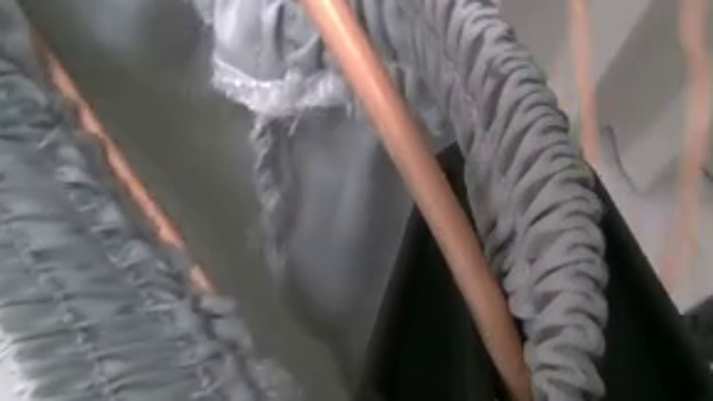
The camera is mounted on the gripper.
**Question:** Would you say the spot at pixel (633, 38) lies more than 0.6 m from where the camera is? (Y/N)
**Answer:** Y

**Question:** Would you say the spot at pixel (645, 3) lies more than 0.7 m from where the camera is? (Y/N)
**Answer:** Y

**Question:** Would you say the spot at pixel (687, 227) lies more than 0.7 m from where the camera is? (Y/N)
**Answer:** Y

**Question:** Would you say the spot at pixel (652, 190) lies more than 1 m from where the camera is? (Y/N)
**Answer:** Y

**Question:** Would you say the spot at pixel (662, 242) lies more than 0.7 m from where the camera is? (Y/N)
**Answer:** Y

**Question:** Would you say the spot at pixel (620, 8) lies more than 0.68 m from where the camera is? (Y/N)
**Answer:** Y

